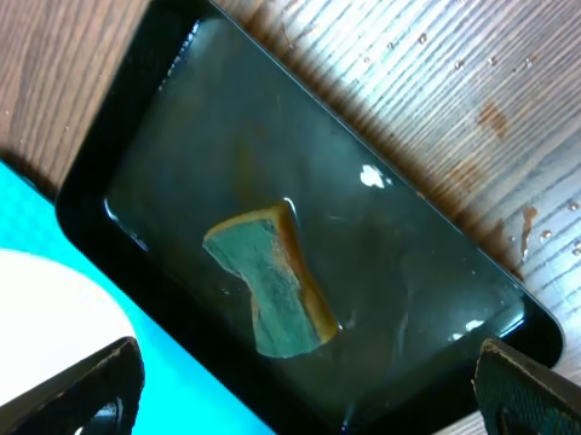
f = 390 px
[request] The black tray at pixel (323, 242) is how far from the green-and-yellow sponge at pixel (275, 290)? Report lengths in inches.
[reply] ~1.7 in
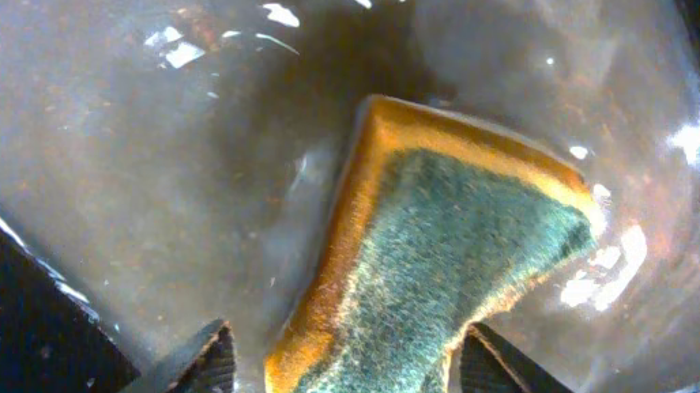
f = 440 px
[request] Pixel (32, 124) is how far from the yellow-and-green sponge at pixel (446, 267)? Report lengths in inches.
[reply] ~4.2 in
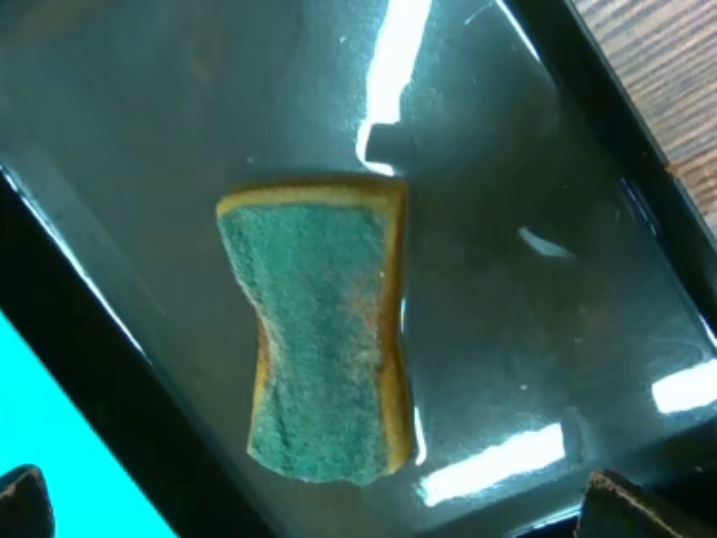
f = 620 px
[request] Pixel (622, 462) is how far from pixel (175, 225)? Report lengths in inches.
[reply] ~6.7 in
